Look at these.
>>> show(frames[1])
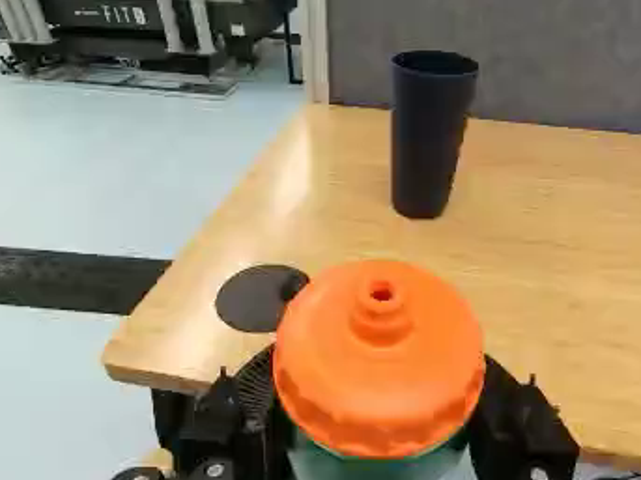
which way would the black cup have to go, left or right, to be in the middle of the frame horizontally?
Left.
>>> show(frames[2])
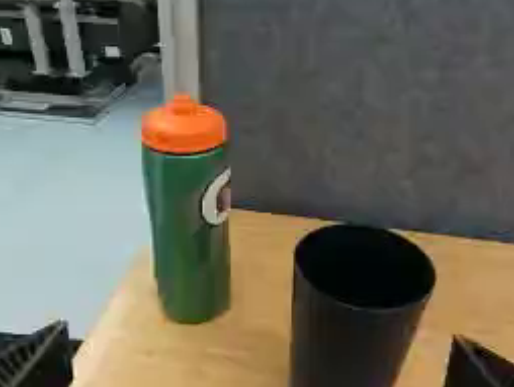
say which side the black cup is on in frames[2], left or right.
Right.
